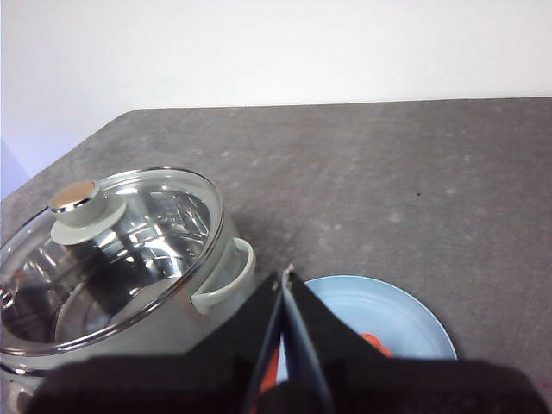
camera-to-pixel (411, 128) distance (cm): 66.7
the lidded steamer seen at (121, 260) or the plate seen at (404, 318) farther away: lidded steamer
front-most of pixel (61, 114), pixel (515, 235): pixel (515, 235)
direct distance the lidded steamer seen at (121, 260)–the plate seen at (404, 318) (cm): 32.0
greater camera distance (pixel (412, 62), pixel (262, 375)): pixel (412, 62)
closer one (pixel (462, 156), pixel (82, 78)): pixel (462, 156)
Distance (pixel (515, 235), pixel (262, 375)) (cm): 44.5
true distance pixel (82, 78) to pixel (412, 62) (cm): 83.6
